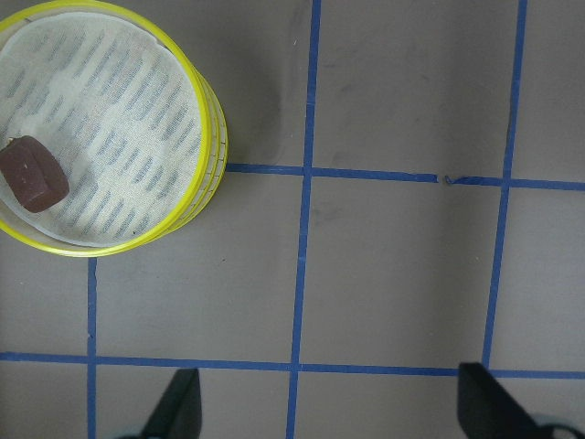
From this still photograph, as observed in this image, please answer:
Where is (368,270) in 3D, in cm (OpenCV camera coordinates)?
(8.5, 6.5, 50.9)

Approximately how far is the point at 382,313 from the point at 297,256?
0.413 feet

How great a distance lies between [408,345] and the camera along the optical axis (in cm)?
52.2

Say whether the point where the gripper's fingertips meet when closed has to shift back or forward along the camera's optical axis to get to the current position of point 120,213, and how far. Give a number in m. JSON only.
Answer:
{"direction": "forward", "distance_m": 0.242}

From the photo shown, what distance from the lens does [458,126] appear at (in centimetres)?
49.3

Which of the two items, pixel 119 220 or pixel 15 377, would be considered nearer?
pixel 119 220

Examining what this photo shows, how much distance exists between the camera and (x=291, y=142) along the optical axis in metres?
0.487

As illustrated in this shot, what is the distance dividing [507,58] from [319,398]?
0.463m

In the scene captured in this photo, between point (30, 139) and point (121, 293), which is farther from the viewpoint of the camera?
point (121, 293)

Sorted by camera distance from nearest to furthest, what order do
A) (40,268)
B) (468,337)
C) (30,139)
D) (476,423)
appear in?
(476,423) → (30,139) → (40,268) → (468,337)

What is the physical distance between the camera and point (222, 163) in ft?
1.516

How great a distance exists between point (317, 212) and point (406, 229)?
0.108m

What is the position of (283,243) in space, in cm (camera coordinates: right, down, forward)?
(-1.7, 3.2, 50.1)

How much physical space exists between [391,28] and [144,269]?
1.303ft

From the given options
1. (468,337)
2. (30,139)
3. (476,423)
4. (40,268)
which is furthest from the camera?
(468,337)

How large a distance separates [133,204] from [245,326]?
0.204m

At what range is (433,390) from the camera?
53.0 centimetres

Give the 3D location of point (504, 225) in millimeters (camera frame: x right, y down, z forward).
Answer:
(248, 11, 509)

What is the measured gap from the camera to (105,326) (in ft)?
1.650

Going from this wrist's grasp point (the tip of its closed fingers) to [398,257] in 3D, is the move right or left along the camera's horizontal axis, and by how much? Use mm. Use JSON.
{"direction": "right", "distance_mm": 110}

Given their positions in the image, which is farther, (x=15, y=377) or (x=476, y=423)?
(x=15, y=377)

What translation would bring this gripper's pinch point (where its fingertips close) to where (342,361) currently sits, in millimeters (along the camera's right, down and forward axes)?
(44, 119, 361)

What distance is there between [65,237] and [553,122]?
0.546 metres

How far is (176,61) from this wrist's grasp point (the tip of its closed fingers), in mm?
323

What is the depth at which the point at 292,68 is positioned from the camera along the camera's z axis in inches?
18.82

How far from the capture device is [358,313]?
515 mm

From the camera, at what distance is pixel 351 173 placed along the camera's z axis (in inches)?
19.47
